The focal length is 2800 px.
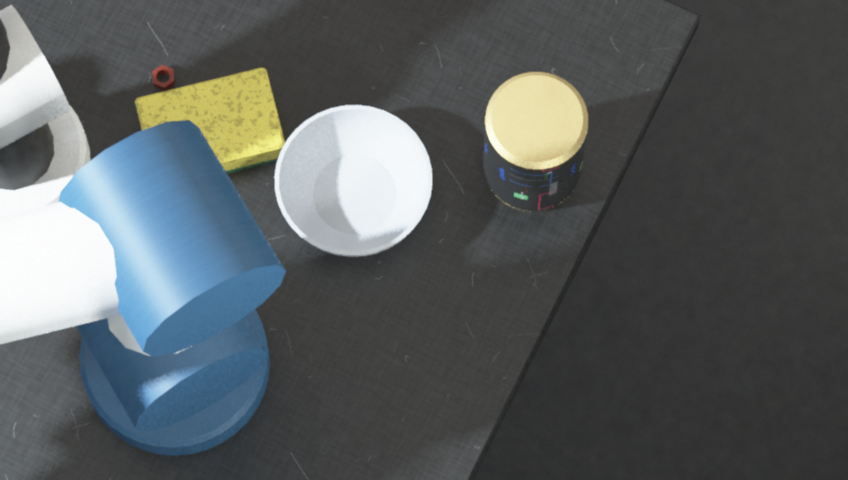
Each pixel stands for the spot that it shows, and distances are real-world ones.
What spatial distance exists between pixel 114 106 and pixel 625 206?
0.749m

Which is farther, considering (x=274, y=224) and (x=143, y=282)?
(x=274, y=224)

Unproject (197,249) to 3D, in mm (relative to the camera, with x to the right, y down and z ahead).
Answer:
(-141, 6, 1749)

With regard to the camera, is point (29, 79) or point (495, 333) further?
point (495, 333)

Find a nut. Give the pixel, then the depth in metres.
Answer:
(161,71), 2.136 metres

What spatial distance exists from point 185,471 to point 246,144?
0.248m

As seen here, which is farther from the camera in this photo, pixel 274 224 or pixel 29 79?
pixel 274 224

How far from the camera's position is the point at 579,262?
2.108 m

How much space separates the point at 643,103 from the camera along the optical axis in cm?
213.2

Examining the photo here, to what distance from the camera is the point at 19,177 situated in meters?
2.055

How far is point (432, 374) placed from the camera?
6.797 feet

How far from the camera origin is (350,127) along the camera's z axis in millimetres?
2107

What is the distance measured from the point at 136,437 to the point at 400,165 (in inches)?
11.30

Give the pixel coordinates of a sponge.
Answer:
(224, 117)

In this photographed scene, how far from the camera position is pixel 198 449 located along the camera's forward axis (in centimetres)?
204.4

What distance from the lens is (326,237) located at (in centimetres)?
208.9

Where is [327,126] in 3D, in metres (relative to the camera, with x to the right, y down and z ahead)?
(-0.072, -0.085, 2.101)

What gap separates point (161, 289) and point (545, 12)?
522mm

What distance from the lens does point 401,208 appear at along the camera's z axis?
2.100 metres
